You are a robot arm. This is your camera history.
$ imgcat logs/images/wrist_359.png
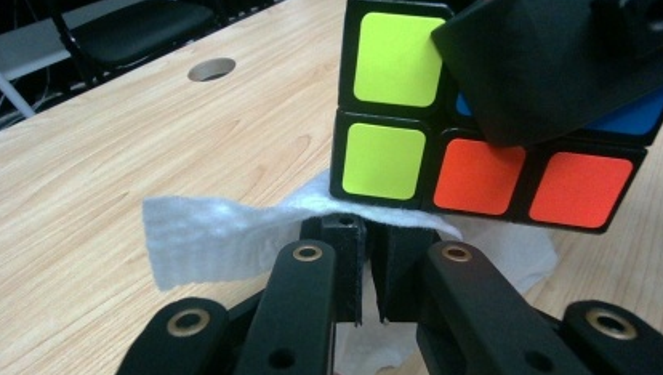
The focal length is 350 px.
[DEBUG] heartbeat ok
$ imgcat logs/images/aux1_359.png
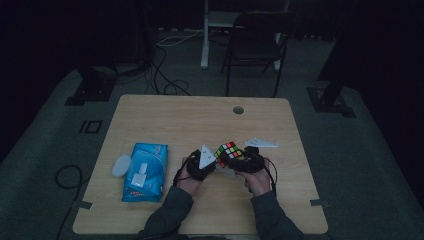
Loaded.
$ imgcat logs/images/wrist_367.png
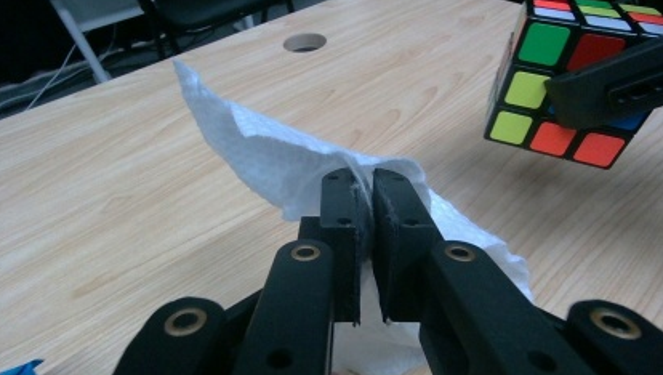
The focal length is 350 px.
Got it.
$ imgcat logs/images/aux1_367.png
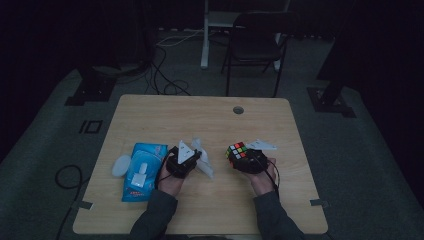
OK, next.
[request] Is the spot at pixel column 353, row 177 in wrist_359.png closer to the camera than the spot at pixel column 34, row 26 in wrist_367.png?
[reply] Yes.
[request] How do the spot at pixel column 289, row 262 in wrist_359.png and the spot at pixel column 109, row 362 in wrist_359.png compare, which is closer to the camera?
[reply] The spot at pixel column 289, row 262 in wrist_359.png.
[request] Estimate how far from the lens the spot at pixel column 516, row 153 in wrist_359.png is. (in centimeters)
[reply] 7.9 cm.
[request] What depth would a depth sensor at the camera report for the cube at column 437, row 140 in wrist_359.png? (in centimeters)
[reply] 7.1 cm.
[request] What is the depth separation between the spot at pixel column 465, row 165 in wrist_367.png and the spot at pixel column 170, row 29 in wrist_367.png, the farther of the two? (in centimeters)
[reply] 70.6 cm.
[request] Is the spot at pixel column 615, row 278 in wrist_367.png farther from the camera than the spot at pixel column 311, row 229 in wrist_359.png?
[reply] Yes.
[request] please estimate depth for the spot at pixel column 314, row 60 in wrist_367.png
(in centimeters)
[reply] 36.2 cm.
